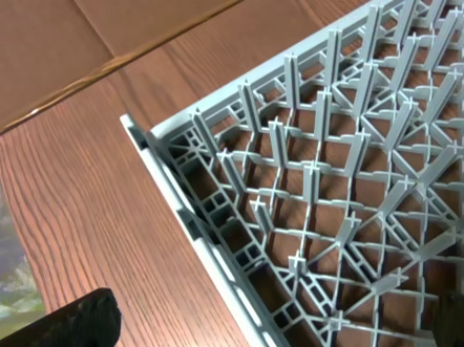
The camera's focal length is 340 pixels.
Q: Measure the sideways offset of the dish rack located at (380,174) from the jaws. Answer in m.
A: Right: 0.112 m
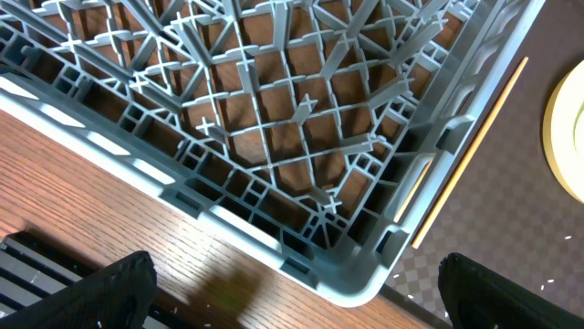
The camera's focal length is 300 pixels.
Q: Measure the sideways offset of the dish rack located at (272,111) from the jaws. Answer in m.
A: Left: 0.022 m
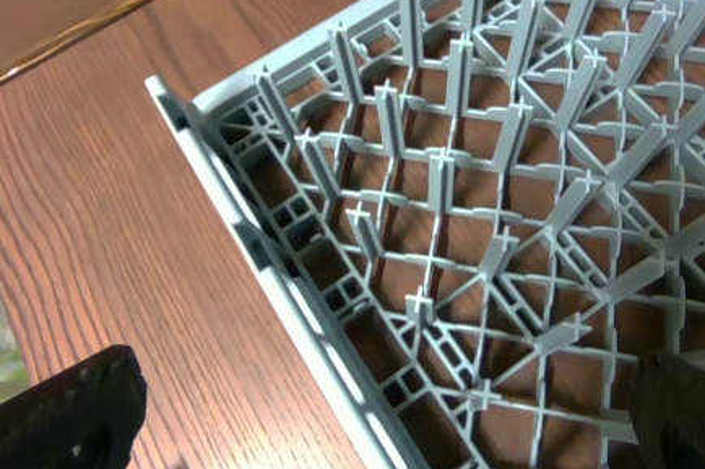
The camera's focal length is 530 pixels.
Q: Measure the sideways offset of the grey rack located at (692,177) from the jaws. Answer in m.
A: Right: 0.209 m
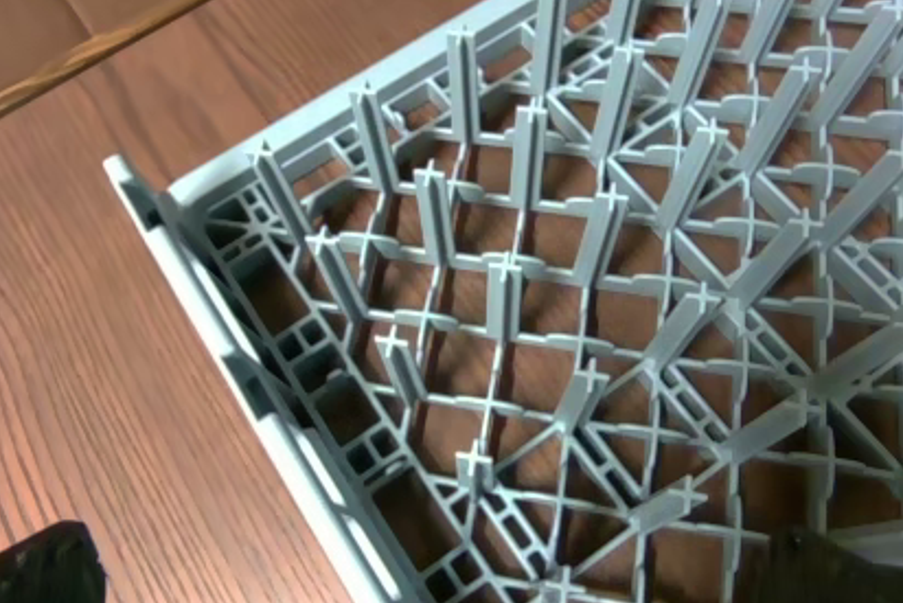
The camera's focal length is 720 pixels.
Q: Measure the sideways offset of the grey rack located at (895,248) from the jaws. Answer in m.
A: Right: 0.234 m
